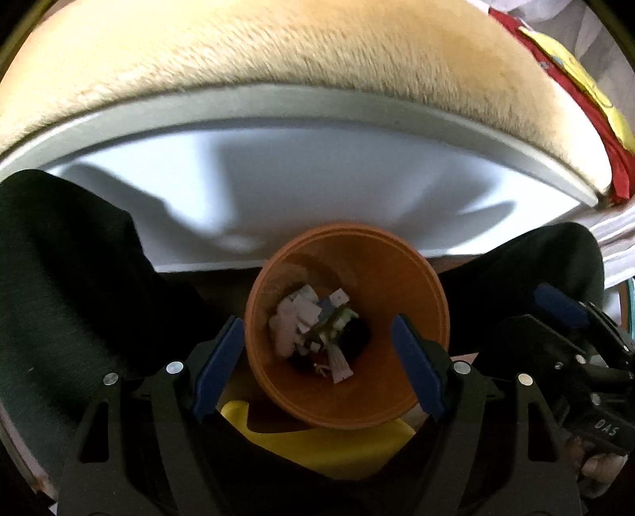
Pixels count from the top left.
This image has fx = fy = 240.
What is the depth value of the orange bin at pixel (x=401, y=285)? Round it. 34 centimetres
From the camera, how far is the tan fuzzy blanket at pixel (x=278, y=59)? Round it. 7 centimetres
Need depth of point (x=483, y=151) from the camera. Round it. 14 centimetres
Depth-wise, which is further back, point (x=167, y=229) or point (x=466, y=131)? point (x=167, y=229)
